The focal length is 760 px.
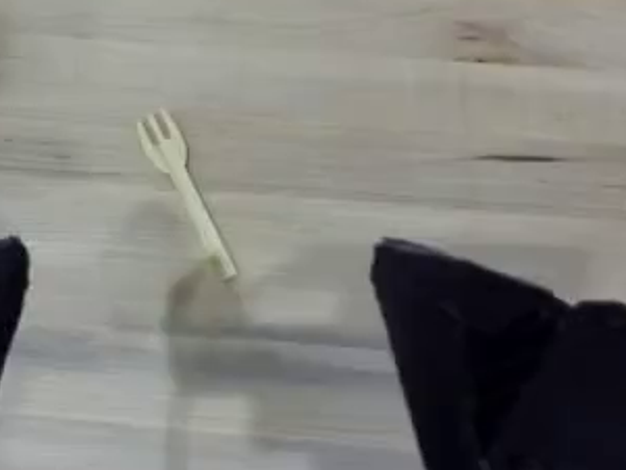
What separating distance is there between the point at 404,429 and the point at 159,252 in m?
0.18

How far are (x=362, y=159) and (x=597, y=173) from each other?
5.53 inches

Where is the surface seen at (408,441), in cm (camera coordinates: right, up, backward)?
(5.4, -12.2, -46.8)

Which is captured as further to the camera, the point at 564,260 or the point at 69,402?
the point at 564,260

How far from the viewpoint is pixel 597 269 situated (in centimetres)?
48.5

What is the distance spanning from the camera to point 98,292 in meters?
0.45

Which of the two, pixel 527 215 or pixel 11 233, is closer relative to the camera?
pixel 11 233

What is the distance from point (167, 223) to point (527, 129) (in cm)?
22.7

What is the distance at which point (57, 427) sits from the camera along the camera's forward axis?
44.7 cm

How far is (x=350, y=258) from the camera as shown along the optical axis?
47.1 centimetres

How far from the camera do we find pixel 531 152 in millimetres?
485

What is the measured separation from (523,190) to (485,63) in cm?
8.1

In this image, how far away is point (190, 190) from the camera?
1.500ft

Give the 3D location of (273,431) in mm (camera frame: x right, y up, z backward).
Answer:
(-25, -117, -461)

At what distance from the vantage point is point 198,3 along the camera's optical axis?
0.47 m

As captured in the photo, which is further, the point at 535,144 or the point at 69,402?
the point at 535,144

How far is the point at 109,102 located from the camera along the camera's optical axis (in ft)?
1.51

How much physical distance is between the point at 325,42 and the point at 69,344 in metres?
0.24

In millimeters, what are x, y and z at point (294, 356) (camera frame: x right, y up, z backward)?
(-12, -73, -464)

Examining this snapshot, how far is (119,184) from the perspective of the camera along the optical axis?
45.8 cm

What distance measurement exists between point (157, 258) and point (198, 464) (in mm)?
125
